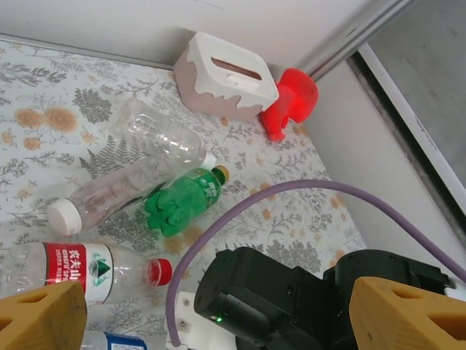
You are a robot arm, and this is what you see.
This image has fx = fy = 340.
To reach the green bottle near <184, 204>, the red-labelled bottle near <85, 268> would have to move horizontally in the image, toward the right.
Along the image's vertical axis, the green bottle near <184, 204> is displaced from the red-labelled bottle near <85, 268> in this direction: up.
